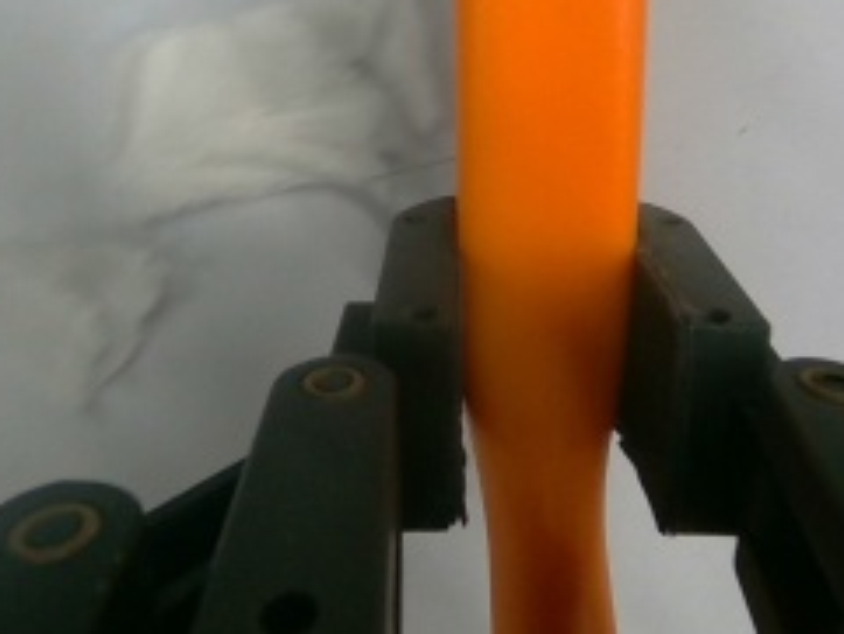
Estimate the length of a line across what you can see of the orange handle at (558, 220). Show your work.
True span ≈ 2.0 cm
Edge pixels: (460, 220), (635, 220)
Span in the image = 635 - 460 = 175 px
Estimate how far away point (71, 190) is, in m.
0.150
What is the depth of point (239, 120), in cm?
15.3
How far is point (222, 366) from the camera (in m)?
0.152
